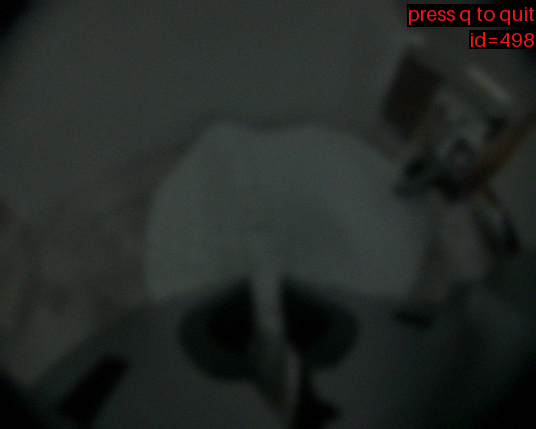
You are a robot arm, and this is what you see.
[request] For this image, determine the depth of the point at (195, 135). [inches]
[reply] The distance between the lens and the point at (195, 135) is 9.4in.
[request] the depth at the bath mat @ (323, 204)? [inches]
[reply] Seen from the camera, the bath mat @ (323, 204) lies at a depth of 6.5in.
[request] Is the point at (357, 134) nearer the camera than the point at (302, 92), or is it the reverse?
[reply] The point at (357, 134) and the point at (302, 92) differ in depth, and the closer of them is the point at (302, 92).
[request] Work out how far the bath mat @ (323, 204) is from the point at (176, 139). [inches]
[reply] The actual distance between the bath mat @ (323, 204) and the point at (176, 139) is close to 11.4in.
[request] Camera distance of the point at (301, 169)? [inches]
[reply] In camera coordinates, the point at (301, 169) has a depth of 7.8in.
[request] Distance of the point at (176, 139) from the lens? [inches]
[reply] From the viewpoint of this photo, the point at (176, 139) is 8.7in away.
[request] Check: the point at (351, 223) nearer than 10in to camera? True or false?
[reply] True
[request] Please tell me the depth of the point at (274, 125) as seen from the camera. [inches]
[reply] The image puts the point at (274, 125) at a depth of 12.9in.
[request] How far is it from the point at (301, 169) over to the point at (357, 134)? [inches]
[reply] The actual distance between the point at (301, 169) and the point at (357, 134) is close to 20.2in.
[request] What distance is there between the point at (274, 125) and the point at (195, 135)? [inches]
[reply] distance from the point at (274, 125) to the point at (195, 135) is roughly 7.9in
